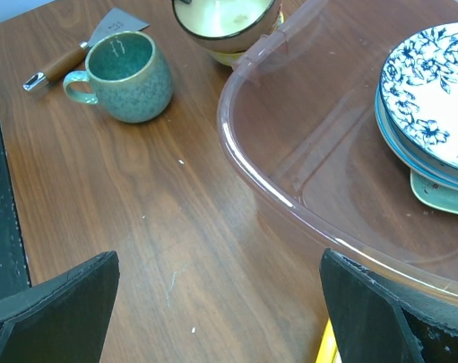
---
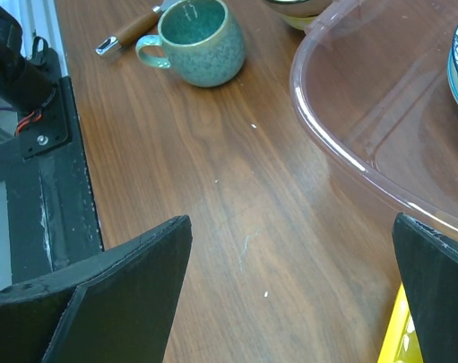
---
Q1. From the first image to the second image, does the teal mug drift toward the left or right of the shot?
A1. right

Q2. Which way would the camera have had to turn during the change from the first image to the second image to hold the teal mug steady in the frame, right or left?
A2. right

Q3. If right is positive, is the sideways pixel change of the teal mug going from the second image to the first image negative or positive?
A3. negative

